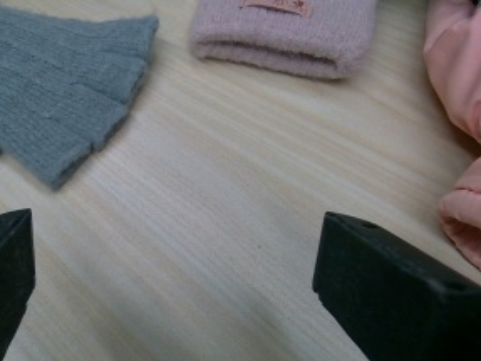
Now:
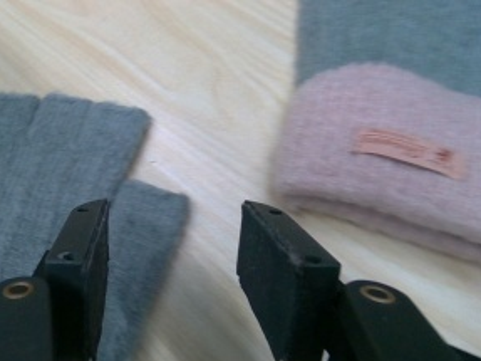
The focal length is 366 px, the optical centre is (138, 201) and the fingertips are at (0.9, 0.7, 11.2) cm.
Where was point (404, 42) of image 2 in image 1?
out of view
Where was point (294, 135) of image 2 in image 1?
[202, 4]
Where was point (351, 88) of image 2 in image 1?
out of view
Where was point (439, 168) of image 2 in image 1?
[295, 10]
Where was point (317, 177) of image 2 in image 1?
[216, 24]
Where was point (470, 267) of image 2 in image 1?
[323, 85]
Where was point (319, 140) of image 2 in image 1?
[218, 3]
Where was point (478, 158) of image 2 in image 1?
[318, 5]
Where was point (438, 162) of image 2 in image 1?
[294, 6]
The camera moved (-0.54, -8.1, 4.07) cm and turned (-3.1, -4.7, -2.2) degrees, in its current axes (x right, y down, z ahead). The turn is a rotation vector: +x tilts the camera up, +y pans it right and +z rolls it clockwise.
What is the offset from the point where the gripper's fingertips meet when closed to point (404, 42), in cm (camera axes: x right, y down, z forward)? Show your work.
Match in image 1: out of view, so can't triangulate
Estimated depth ≈ 13.7 cm
Right of the camera ≈ 10.1 cm
Down from the camera ≈ -6.0 cm
Offset = (right, down, depth) − fingertips = (10.1, -6.0, 13.7) − (0.9, 0.7, 11.2) = (9.2, -6.7, 2.5) cm
Between the fingers? no
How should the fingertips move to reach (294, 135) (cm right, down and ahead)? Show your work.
Match in image 1: (202, 4)
Lens distortion: small
Corrected for the turn = (202, 4) rotated by (3.1, 4.7, 2.2) degrees = (244, -23)
Parallax in y = -23 − 135 = -158 px
Pixels from centre = -23 − 201 = -224 px
Depth = (focal length × move down − pixels from centre × move ahead) / parallax = (366 × (-8.1) − (-224) × 4.07) / (-158) = (-2964.6 − (-911.68)) / (-158) = -2052.92 / (-158) = 13.0 cm
Right of the camera = (x − centre x) × depth / focal length = (294 − 138) × 13.0 / 366 = 5.5 cm
Down from the camera = (y − centre y) × depth / focal length = (135 − 201) × 13.0 / 366 = -2.3 cm
Offset = (right, down, depth) − fingertips = (5.5, -2.3, 13.0) − (0.9, 0.7, 11.2) = (4.6, -3.0, 1.8) cm
Between the fingers? no
